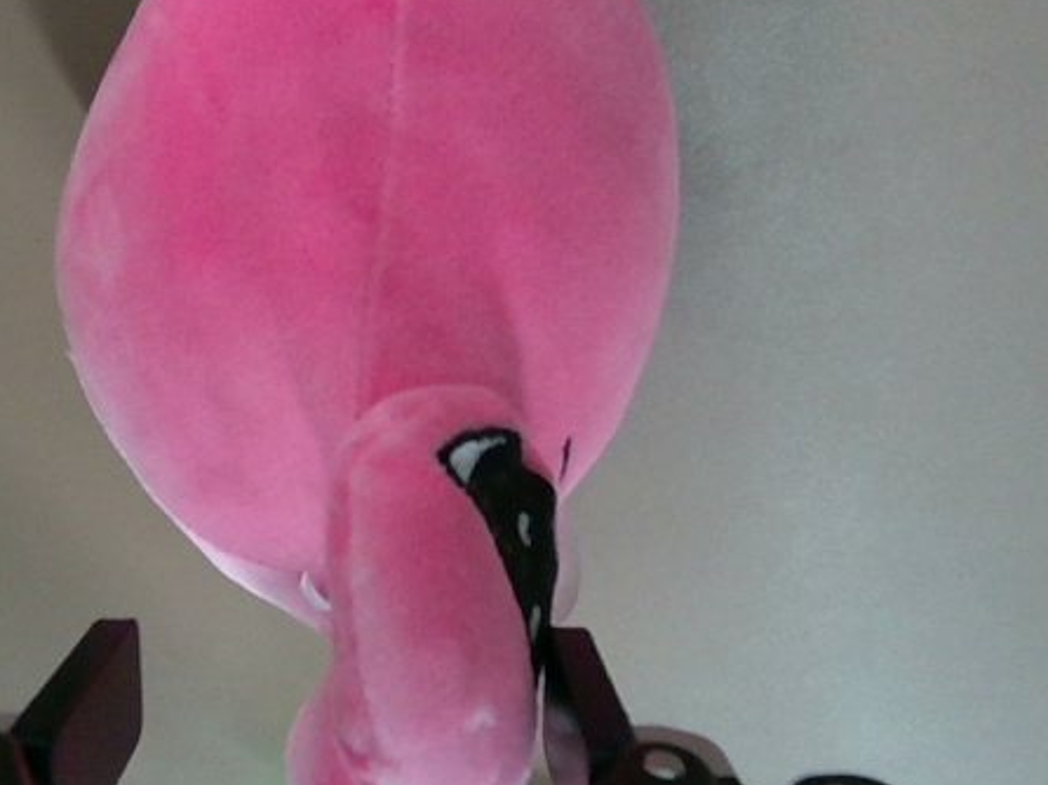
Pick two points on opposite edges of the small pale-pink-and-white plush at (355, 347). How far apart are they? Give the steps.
Physical size: about 11.1 cm
Endpoints: (59, 262), (616, 423)
Size in pixels = sqrt((616 - 59)^2 + (423 - 262)^2) = 580 px
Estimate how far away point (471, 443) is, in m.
0.145
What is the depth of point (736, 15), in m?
0.229
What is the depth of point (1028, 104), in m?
0.235
